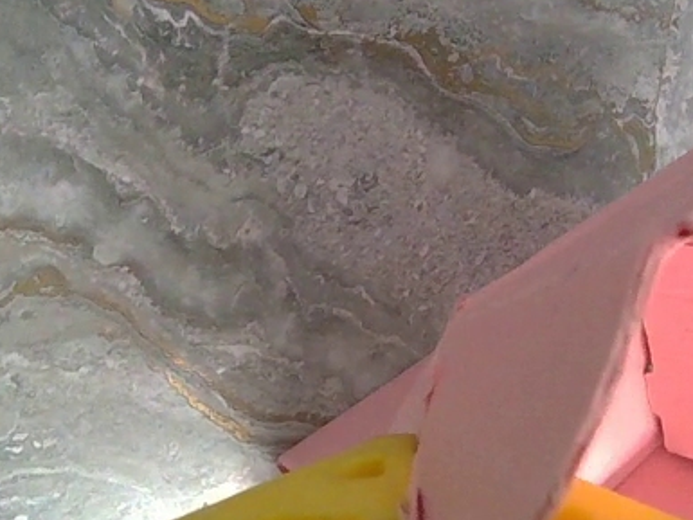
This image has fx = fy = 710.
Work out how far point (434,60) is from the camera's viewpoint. 0.205 m
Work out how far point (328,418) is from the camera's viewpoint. 0.209 m
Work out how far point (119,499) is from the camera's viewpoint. 0.183 m
